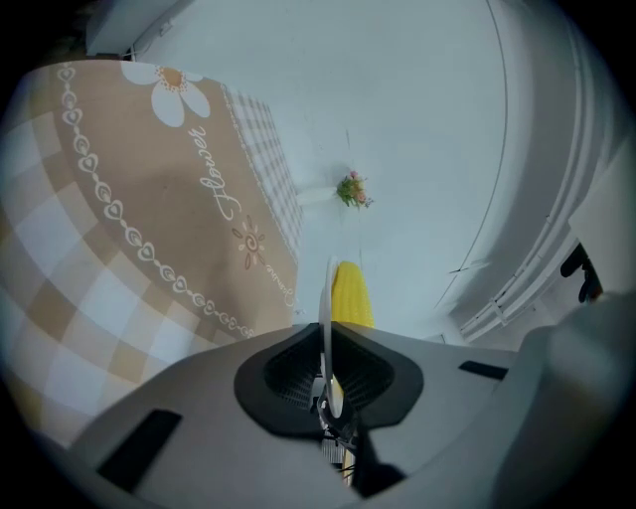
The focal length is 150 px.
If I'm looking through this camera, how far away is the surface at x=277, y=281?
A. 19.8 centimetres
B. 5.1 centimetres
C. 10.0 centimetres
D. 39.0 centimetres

D

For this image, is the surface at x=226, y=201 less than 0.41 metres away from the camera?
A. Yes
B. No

A

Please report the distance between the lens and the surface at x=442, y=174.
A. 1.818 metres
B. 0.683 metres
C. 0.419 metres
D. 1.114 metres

B

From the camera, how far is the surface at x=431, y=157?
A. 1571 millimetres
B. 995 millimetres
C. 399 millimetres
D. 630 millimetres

D

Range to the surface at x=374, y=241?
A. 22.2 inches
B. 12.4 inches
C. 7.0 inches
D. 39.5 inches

D

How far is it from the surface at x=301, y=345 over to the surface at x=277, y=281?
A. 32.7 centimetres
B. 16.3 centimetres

A

